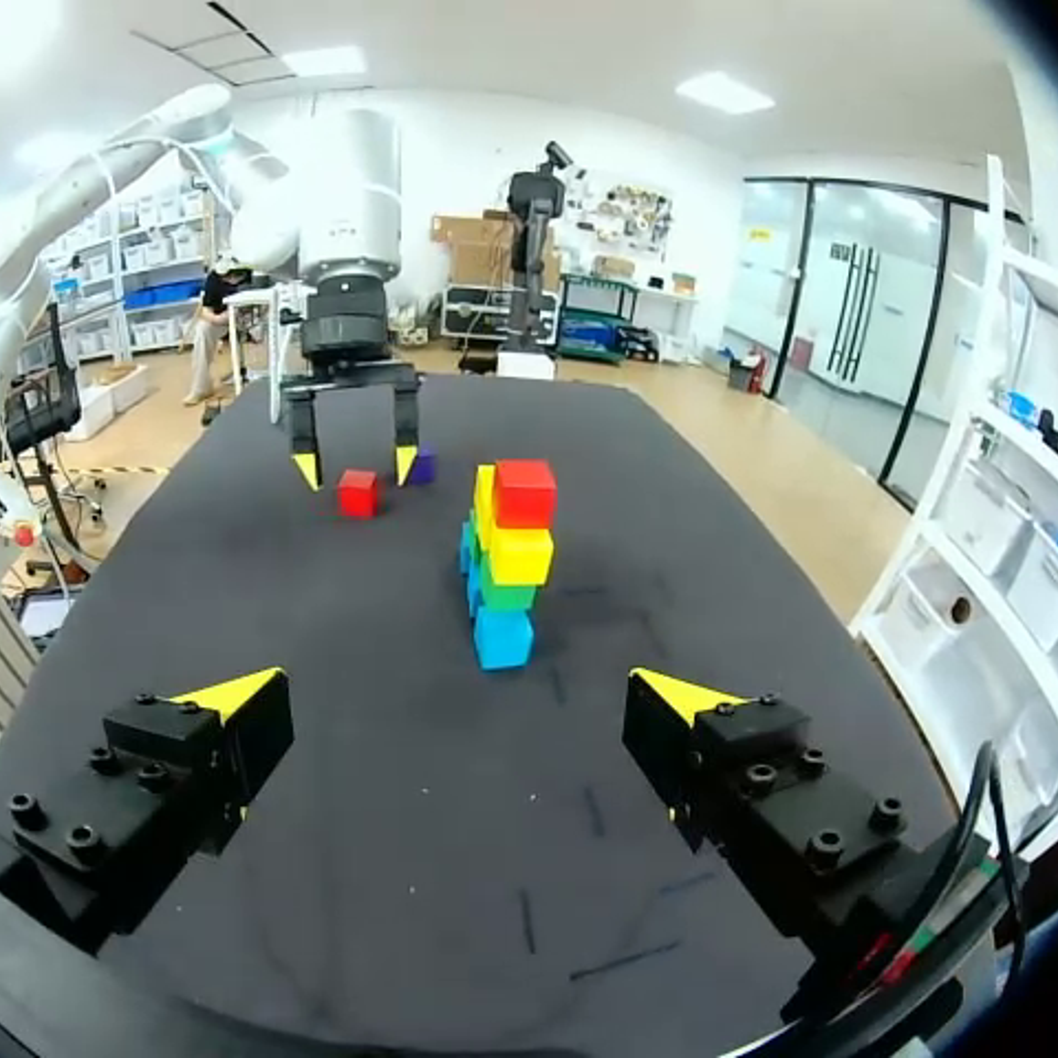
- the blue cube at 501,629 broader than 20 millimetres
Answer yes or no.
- yes
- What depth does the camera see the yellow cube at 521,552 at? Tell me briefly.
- About 260 millimetres.
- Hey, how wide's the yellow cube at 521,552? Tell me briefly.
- Approximately 36 millimetres.
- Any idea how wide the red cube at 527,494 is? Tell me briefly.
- Looks like 33 millimetres.
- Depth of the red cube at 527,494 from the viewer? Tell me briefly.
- 253 millimetres, roughly.
